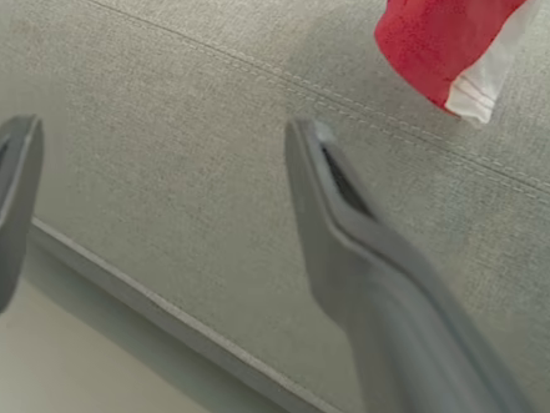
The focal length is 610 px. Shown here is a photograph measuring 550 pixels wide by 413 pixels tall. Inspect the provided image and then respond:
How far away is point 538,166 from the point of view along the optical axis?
1.172 feet

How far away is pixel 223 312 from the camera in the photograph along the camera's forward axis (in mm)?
463

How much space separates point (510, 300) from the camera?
0.364 meters

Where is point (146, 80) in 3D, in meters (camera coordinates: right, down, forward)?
(-0.083, -0.083, 0.395)

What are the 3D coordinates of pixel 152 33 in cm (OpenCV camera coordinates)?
(-8.0, -11.6, 39.4)

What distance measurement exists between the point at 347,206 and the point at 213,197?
1.037 ft

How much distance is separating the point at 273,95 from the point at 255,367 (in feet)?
0.695

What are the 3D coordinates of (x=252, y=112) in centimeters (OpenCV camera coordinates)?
(-1.3, -5.8, 37.8)

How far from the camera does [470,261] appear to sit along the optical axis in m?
0.363

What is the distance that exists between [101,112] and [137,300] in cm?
18.1

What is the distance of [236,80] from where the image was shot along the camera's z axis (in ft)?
1.249

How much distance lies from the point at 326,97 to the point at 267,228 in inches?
3.54

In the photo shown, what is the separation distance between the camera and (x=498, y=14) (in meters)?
0.253

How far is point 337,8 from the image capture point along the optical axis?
1.315 feet

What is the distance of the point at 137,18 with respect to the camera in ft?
1.306

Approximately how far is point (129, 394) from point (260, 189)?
0.274m

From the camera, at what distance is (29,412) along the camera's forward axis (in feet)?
1.710

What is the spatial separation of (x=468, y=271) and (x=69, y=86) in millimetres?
279
